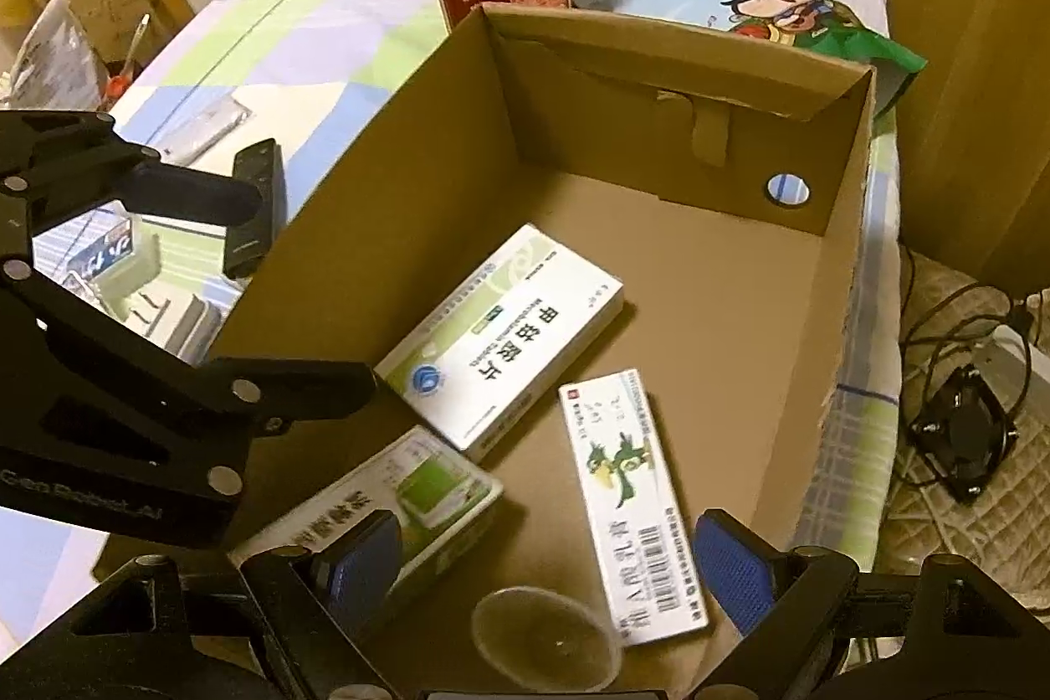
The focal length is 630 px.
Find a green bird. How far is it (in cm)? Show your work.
Pixel: (628, 495)
Endpoints: (618, 507), (635, 445)
Size in pixels = √((635 - 618)² + (507 - 445)²) = 64 px
True size ≈ 2.9 cm
Depth = focal length × true size / size in pixels = 630 × 2.9 / 64 = 28.5 cm
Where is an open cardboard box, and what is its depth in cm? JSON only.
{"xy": [377, 193], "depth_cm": 28.0}
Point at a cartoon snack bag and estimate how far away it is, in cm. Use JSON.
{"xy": [779, 9], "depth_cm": 35.4}
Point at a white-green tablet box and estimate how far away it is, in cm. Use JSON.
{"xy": [503, 336], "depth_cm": 31.7}
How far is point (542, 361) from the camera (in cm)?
30.8
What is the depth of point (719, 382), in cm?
31.5
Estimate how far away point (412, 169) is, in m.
0.30
